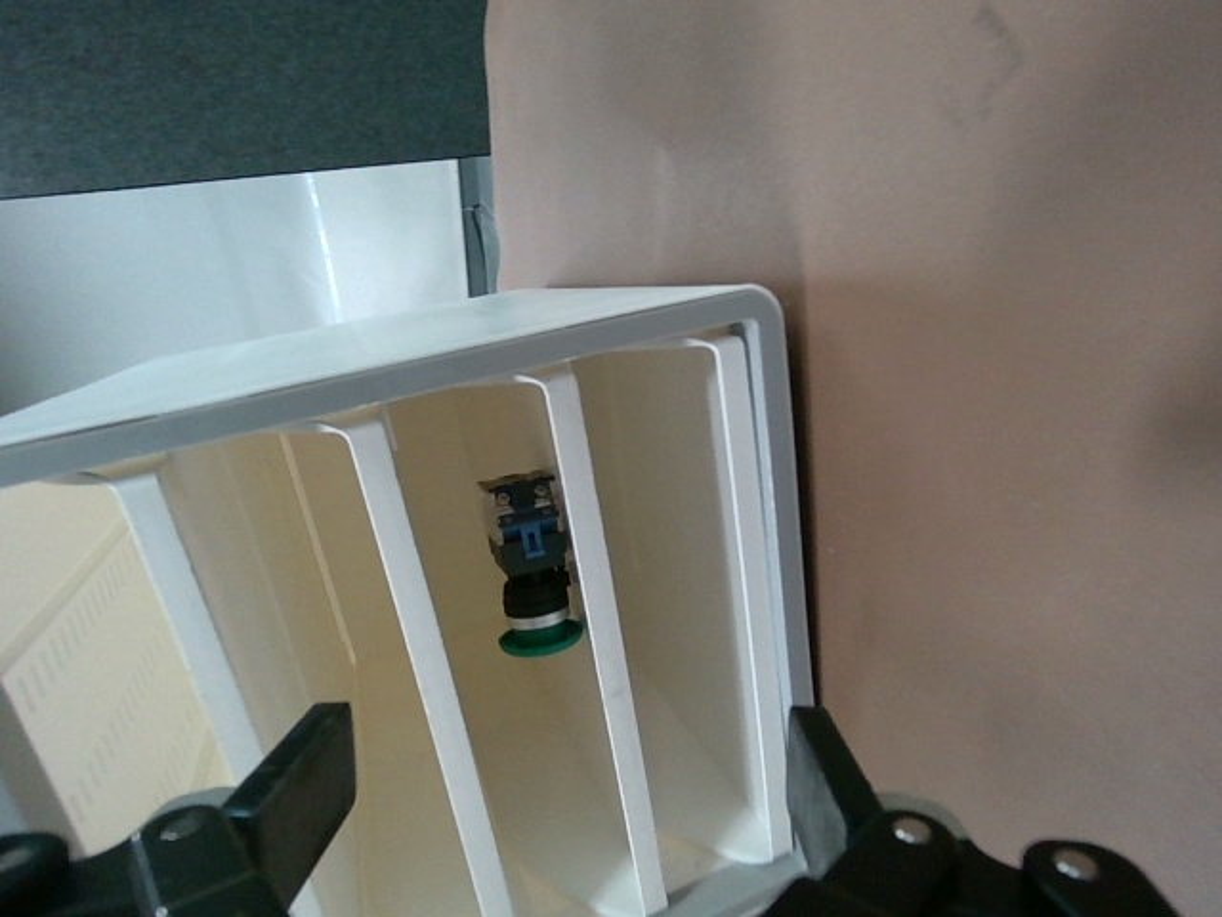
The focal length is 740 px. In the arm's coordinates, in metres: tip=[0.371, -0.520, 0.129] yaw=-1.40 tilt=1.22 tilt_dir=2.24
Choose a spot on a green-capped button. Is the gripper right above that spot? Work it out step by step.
Green-capped button: pixel (529, 575)
Going straight down, the gripper lands at: (1021, 581)
Error right in the image ≈ -0.139 m
Error up in the image ≈ -0.069 m
Image right, in the arm's axes = (cos(yaw), sin(yaw)) = (cos(-1.40), sin(-1.40)) = (0.170, -0.985)
Image up, in the arm's axes = (-sin(yaw), cos(yaw)) = (0.985, 0.170)
Move = error right × image right + error up × image up = -0.139 × (0.170, -0.985) + (-0.069) × (0.985, 0.170) = (-0.092, 0.125) m
Target = tip + move = (0.371, -0.520) + (-0.092, 0.125) = (0.279, -0.395) m
Length of the move = √((-0.092)² + 0.125²) = 0.155 m
Lined up (within 0.02 m)? 0.155 ≥ 0.02, so no
